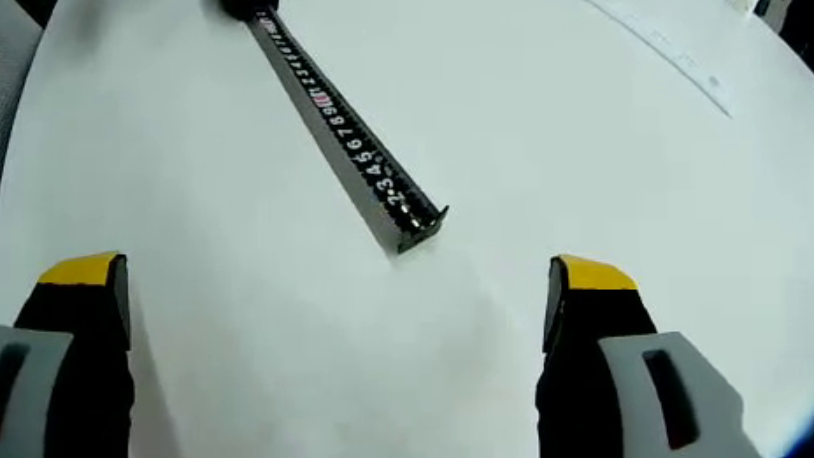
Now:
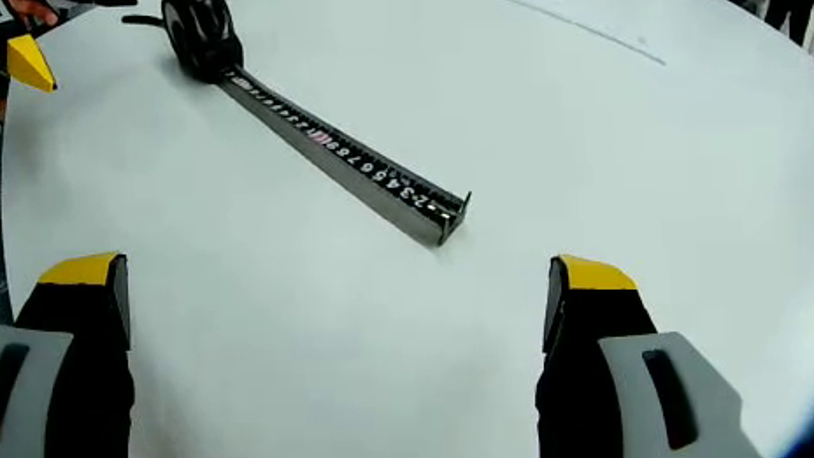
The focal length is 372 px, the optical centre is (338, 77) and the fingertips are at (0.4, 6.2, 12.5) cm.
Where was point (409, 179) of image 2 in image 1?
[393, 170]
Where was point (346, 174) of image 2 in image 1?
[332, 146]
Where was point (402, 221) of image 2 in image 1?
[371, 217]
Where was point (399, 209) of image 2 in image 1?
[369, 202]
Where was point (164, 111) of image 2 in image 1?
[187, 38]
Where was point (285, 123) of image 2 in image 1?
[293, 76]
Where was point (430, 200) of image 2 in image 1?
[405, 200]
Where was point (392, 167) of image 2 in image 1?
[380, 151]
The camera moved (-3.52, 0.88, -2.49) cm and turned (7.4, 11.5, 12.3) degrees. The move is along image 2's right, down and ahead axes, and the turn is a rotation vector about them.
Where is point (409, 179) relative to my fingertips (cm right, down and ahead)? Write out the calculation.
Match in image 1: (393, 170)
Lens distortion: small
Without the rotation = (393, 170) rotated by (-7.4, -11.5, -12.3) degrees = (343, 215)
Shift in x = 343 − 409 = -66 px
Pixels from centre = 343 − 338 = 5 px
Depth = (focal length × move right − pixels from centre × move ahead) / shift = (372 × (-3.52) − 5 × (-2.49)) / (-66) = (-1309.44 − (-12.45)) / (-66) = -1296.99 / (-66) = 19.7 cm
Right of the camera ≈ 3.9 cm
Down from the camera ≈ 5.7 cm
From the fingertips = (right, down, depth) − fingertips = (3.9, 5.7, 19.7) − (0.4, 6.2, 12.5) = (3.5, -0.5, 7.2) cm
Between the fingers? no
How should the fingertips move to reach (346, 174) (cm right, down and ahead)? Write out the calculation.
Match in image 1: (332, 146)
Lens distortion: small
Without the rotation = (332, 146) rotated by (-7.4, -11.5, -12.3) degrees = (276, 207)
Shift in x = 276 − 346 = -70 px
Pixels from centre = 276 − 338 = -62 px
Depth = (focal length × move right − pixels from centre × move ahead) / shift = (372 × (-3.52) − (-62) × (-2.49)) / (-70) = (-1309.44 − 154.38) / (-70) = -1463.82 / (-70) = 20.9 cm
Right of the camera ≈ 0.5 cm
Down from the camera ≈ 5.6 cm
From the fingertips = (right, down, depth) − fingertips = (0.5, 5.6, 20.9) − (0.4, 6.2, 12.5) = (0.1, -0.6, 8.4) cm
Between the fingers? no
